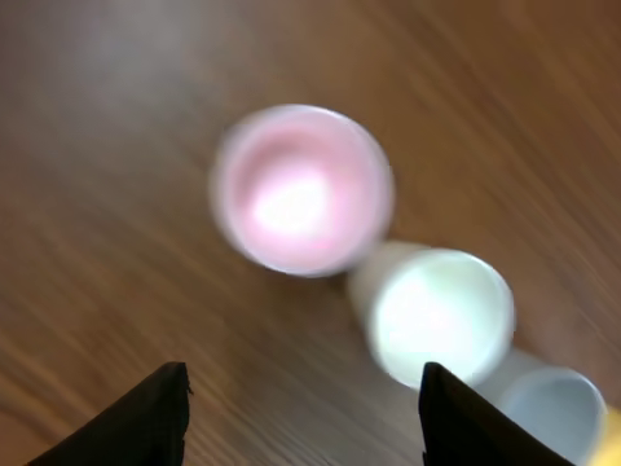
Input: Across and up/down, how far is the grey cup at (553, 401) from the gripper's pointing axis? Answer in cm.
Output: right 16.1, down 14.7
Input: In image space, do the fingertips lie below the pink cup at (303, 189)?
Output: yes
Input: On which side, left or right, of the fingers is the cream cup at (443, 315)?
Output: right
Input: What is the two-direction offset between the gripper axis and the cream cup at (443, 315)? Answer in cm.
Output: right 7.4, down 6.8
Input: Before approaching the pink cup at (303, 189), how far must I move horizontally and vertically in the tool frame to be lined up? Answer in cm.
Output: left 0.3, down 2.3
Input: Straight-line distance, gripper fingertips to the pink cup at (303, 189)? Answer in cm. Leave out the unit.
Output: 19.2
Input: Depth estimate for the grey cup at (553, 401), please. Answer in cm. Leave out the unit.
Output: 27.4
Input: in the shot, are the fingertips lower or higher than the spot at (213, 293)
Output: lower
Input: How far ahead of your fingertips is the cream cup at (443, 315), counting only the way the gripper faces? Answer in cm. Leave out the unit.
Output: 11.5
